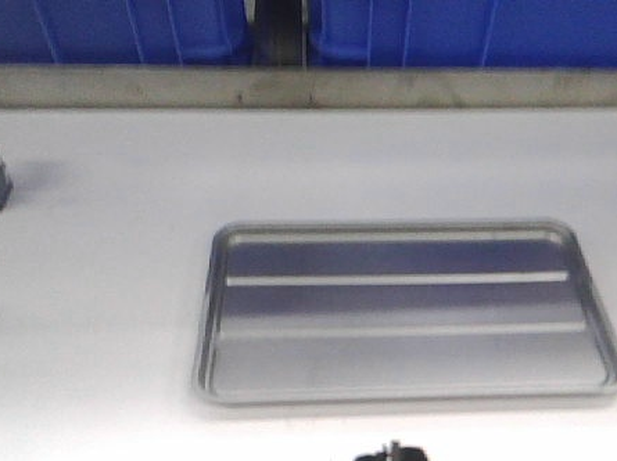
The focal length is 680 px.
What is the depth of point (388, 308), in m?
0.408
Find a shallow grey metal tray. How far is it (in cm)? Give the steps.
Position in the image: (325, 312)
Edges: (204, 316), (602, 310)
Span in the image = sqrt((602 - 204)^2 + (316 - 310)^2) = 398 px
Actual span: about 23.5 cm
Distance = focal length * actual span / span in the image = 680 * 23.5 / 398 = 40.2 cm
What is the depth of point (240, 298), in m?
0.409
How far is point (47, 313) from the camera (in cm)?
39.8
